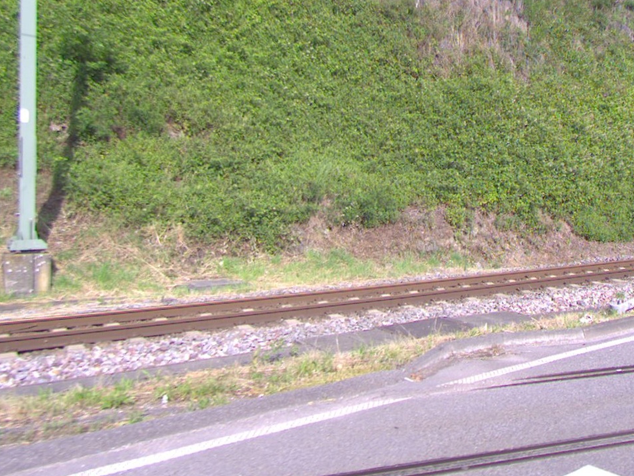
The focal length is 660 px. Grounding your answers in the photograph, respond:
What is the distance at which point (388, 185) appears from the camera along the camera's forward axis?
1529 centimetres

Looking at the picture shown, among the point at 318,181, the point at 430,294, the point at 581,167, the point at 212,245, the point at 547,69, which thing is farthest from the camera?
the point at 547,69

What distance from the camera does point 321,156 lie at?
15.7 meters

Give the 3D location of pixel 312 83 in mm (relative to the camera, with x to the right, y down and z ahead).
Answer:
(-116, -4066, 18008)

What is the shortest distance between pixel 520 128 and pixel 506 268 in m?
6.40

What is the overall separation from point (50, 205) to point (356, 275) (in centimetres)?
568

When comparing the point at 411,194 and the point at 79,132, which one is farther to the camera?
the point at 411,194

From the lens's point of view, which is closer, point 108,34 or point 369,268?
point 369,268

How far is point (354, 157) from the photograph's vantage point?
16523 millimetres

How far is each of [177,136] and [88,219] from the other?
316 centimetres

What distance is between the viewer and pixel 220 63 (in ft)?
58.5

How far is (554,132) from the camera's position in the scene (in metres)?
19.1

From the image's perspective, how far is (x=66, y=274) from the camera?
37.5ft

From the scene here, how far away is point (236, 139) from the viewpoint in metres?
15.5

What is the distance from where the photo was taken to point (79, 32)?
16.6 metres

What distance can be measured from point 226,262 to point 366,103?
24.3ft

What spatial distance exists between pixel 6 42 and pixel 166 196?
5886 millimetres

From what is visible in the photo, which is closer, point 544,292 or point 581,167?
point 544,292

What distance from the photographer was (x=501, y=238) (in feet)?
52.3

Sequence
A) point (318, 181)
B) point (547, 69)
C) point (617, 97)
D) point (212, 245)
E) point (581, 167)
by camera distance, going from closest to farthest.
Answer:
point (212, 245) < point (318, 181) < point (581, 167) < point (617, 97) < point (547, 69)

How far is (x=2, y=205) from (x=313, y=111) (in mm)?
7673

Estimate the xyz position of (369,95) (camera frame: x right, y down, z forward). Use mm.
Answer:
(1495, -3866, 18447)

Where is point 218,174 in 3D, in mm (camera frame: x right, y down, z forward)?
(-2072, -1325, 14575)
